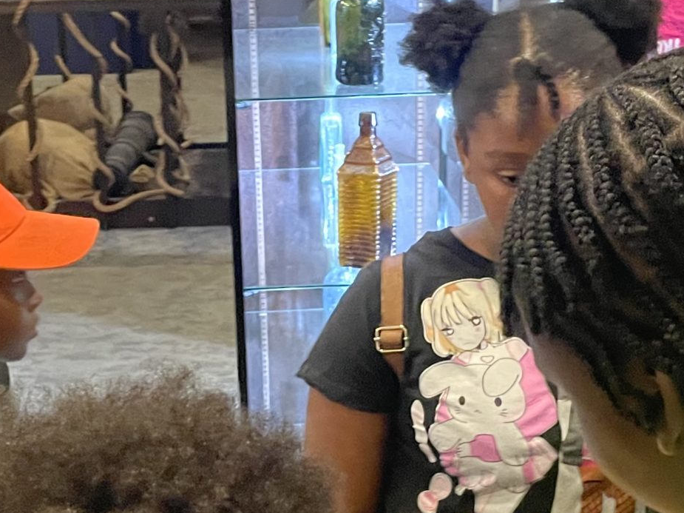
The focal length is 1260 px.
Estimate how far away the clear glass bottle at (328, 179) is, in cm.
304.1
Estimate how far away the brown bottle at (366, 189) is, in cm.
289.8
